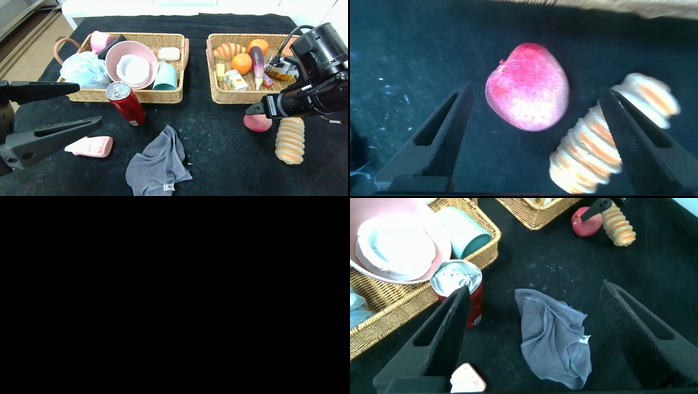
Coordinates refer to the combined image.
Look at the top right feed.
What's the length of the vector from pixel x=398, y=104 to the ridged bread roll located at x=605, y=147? It comes to 22.8 centimetres.
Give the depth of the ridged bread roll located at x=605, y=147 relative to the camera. Looks like 16.0 centimetres.
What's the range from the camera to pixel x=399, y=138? Somewhere near 22.2 centimetres.
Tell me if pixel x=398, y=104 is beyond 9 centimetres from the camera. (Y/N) Y.
